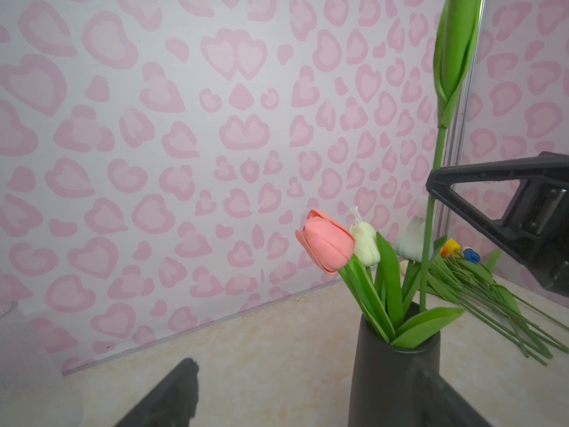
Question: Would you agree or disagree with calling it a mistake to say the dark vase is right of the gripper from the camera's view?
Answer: disagree

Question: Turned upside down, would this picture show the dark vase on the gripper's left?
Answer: yes

